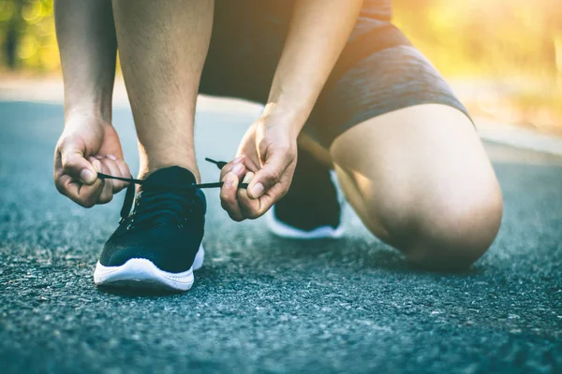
how far between the white rubber sole at x=146, y=275 and the black sneaker at x=156, y=235
I need it in cm.
5.1
From the camera's viewpoint, is the white rubber sole at x=146, y=275 closer in than the spot at pixel x=255, y=78? (yes/no)
Yes
Depth-wise, how much farther is the spot at pixel x=405, y=79 than the black sneaker at x=156, y=235? I need it in cm.
17.5
Please tell me the depth of the spot at pixel x=359, y=53 as seen from the camera. I need it in cm.
113.3
How far do you reckon the spot at pixel x=70, y=53 is from the spot at pixel x=359, y=53? I need it in cm.
35.9
Under 40 centimetres from the camera, the spot at pixel x=70, y=53? (yes/no)
No
